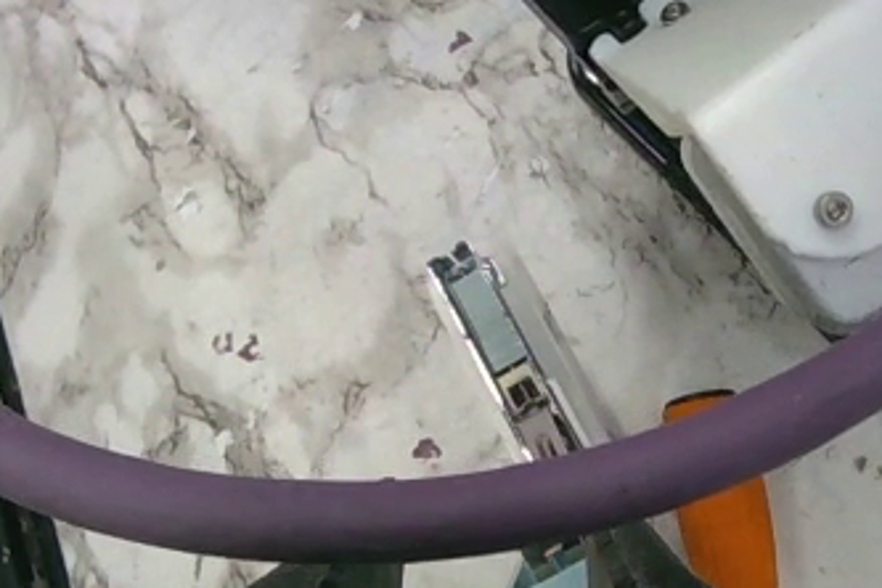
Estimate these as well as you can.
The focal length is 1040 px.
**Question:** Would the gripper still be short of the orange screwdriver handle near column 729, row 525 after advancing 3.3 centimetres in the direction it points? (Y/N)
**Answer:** Y

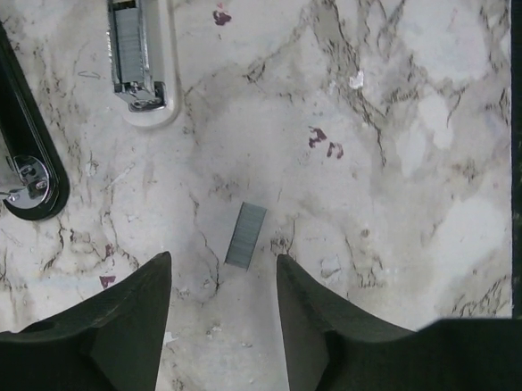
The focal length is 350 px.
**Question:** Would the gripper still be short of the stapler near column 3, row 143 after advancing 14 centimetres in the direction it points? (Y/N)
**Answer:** N

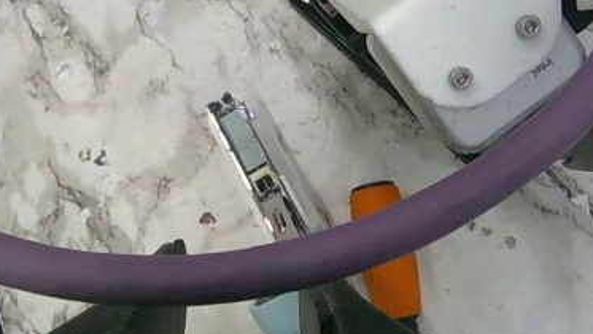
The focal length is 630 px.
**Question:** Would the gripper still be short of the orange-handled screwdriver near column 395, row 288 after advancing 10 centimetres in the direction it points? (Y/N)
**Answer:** N

